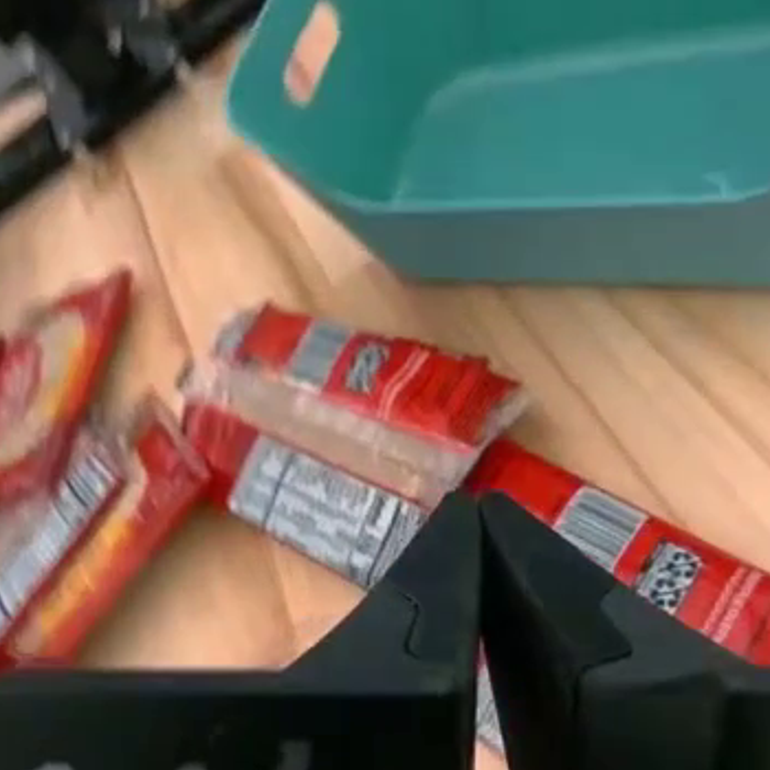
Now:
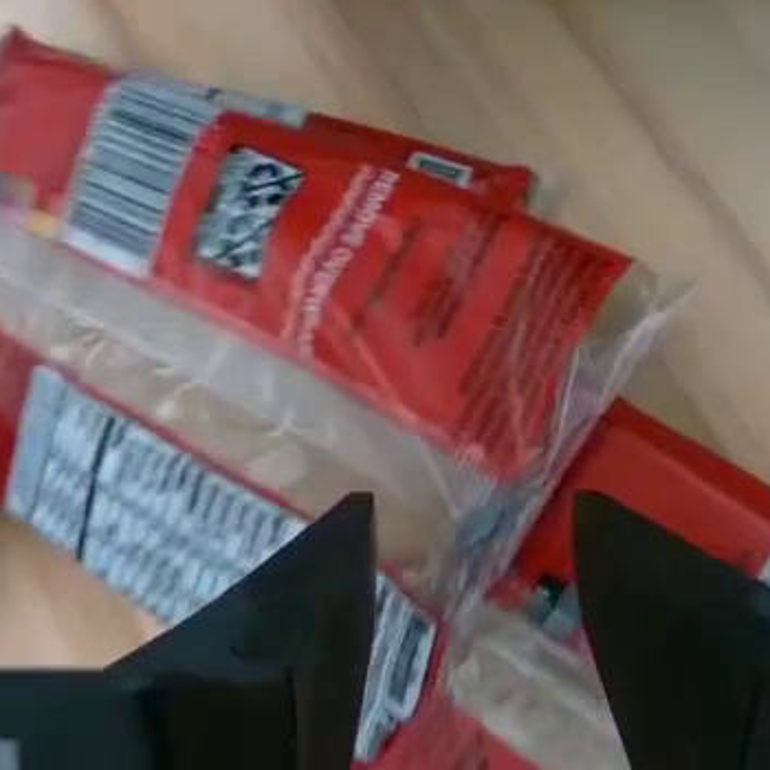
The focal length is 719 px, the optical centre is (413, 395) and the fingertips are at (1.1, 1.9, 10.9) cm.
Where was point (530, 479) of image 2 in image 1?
[470, 455]
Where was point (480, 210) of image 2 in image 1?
[460, 365]
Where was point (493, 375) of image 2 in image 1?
[460, 421]
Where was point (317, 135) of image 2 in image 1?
[398, 342]
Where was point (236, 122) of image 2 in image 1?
[365, 335]
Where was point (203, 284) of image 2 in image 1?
[345, 395]
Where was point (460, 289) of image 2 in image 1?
[450, 392]
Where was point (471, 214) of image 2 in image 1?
[457, 366]
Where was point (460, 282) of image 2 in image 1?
[450, 390]
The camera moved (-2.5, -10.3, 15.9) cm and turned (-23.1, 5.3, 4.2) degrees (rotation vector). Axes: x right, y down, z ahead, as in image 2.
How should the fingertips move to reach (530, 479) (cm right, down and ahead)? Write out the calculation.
Match in image 1: (470, 455)
Lens distortion: small
Without the rotation = (470, 455) rotated by (23.1, -5.3, -4.2) degrees = (397, 155)
Parallax in y = 155 - 479 = -324 px
Pixels from centre = 155 - 395 = -240 px
Depth = (focal length · move down - pixels from centre · move ahead) / parallax = (719 · (-10.3) - (-240) · 15.9) / (-324) = (-7405.7 - (-3816)) / (-324) = -3589.7 / (-324) = 11.1 cm
Right of the camera = (x - centre x) · depth / focal length = (530 - 413) · 11.1 / 719 = 1.8 cm
Down from the camera = (y - centre y) · depth / focal length = (479 - 395) · 11.1 / 719 = 1.3 cm
Offset = (right, down, depth) - fingertips = (1.8, 1.3, 11.1) - (1.1, 1.9, 10.9) = (0.7, -0.6, 0.2) cm
Between the fingers? yes
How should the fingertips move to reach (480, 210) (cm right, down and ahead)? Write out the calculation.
Match in image 1: (460, 365)
Lens distortion: small
Without the rotation = (460, 365) rotated by (23.1, -5.3, -4.2) degrees = (380, 51)
Parallax in y = 51 - 210 = -159 px
Pixels from centre = 51 - 395 = -344 px
Depth = (focal length · move down - pixels from centre · move ahead) / parallax = (719 · (-10.3) - (-344) · 15.9) / (-159) = (-7405.7 - (-5469.6)) / (-159) = -1936.1 / (-159) = 12.2 cm
Right of the camera = (x - centre x) · depth / focal length = (480 - 413) · 12.2 / 719 = 1.1 cm
Down from the camera = (y - centre y) · depth / focal length = (210 - 395) · 12.2 / 719 = -3.1 cm
Offset = (right, down, depth) - fingertips = (1.1, -3.1, 12.2) - (1.1, 1.9, 10.9) = (0.0, -5.0, 1.3) cm
Between the fingers? no
